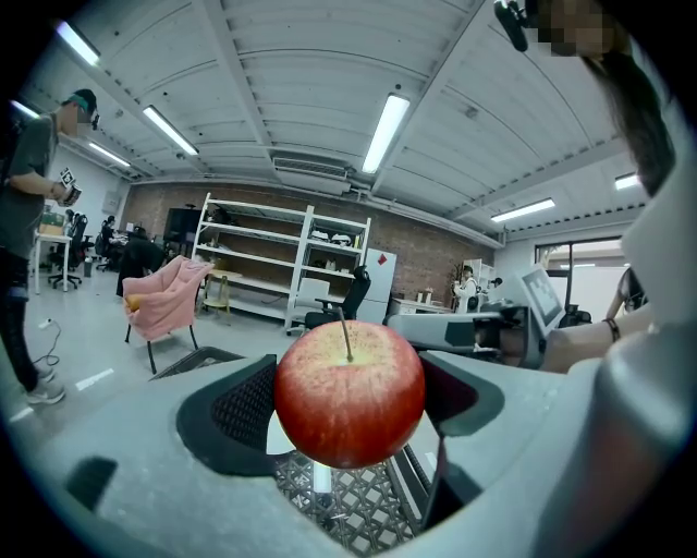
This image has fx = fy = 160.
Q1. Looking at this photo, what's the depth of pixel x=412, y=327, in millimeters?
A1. Roughly 134 millimeters.

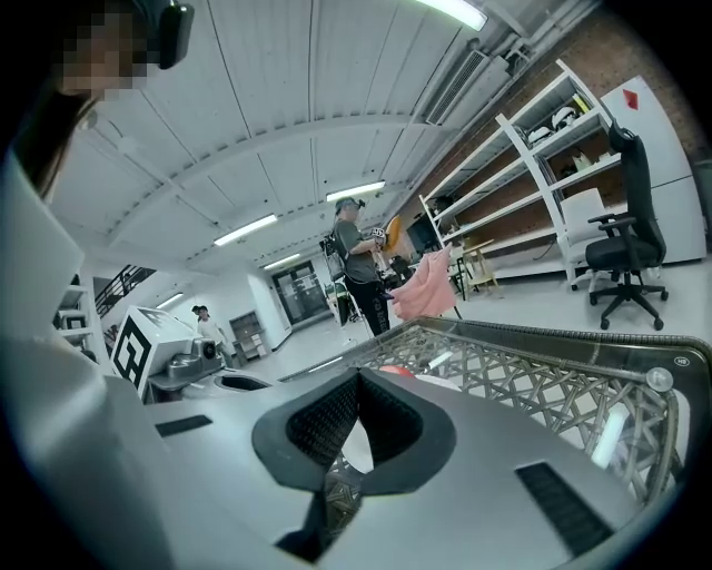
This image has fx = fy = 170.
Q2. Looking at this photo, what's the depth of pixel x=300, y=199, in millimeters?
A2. Roughly 3233 millimeters.

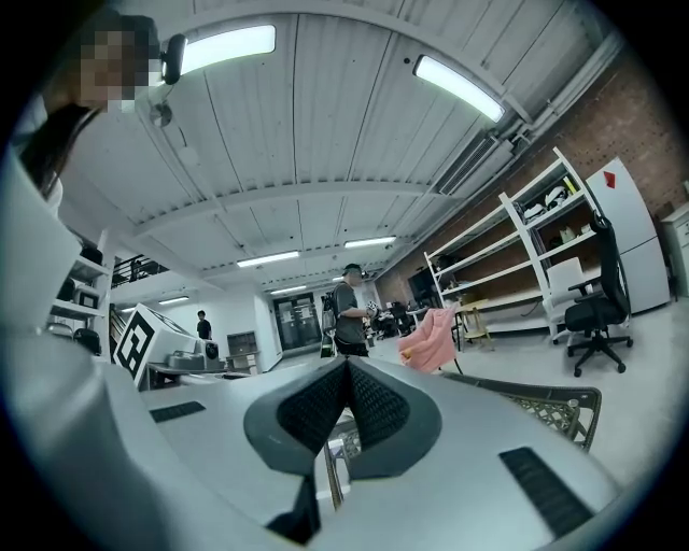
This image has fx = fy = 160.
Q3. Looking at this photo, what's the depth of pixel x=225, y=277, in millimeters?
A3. Roughly 4066 millimeters.

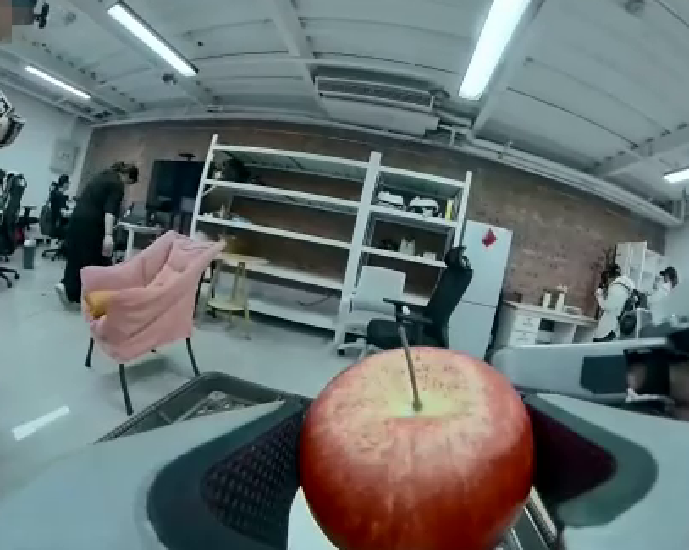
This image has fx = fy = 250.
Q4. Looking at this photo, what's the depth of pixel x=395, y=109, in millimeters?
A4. Roughly 2576 millimeters.

